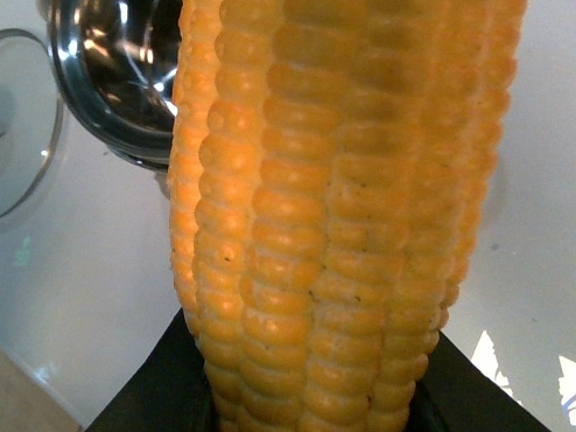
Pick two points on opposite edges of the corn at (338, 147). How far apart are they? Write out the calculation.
True size ≈ 4.7 cm
Edge pixels: (173, 128), (493, 166)
Apparent size = √((493 - 173)² + (166 - 128)²) = 322 px
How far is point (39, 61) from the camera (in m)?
0.54
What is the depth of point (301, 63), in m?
0.06
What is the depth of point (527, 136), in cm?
30.2
